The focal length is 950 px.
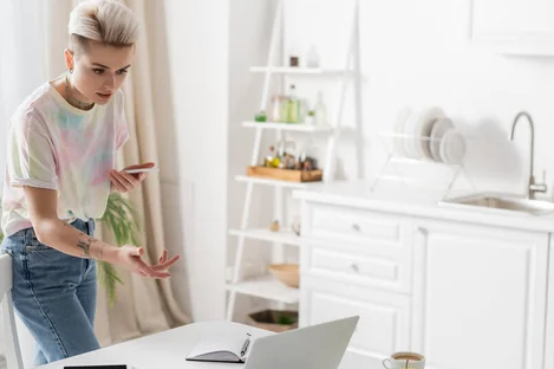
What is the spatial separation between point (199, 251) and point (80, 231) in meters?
2.29

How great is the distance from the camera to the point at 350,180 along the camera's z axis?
14.7 ft

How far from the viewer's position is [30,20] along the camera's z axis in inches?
168

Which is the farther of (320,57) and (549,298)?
(320,57)

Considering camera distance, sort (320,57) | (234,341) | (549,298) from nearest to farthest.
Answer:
1. (234,341)
2. (549,298)
3. (320,57)

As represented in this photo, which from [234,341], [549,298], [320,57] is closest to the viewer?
[234,341]

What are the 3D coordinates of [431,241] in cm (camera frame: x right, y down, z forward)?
(59, 22, 362)

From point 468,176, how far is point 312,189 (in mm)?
666

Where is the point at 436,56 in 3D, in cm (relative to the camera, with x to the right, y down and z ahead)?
(69, -55, 412)

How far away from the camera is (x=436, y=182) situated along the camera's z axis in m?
4.19

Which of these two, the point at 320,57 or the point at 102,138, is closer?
the point at 102,138

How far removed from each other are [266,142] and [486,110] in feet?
3.89

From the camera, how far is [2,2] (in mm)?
4161

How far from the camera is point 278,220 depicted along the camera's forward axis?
4753 mm

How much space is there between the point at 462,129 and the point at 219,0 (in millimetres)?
1306

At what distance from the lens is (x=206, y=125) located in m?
4.59

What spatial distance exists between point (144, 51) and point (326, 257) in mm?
1429

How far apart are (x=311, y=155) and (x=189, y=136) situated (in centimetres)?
61

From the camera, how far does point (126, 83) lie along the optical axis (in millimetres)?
4551

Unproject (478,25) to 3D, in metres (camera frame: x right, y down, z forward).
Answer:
(0.77, -0.60, 3.63)

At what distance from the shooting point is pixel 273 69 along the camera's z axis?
4.39 m

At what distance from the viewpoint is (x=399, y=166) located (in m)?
4.31

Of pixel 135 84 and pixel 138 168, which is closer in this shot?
pixel 138 168
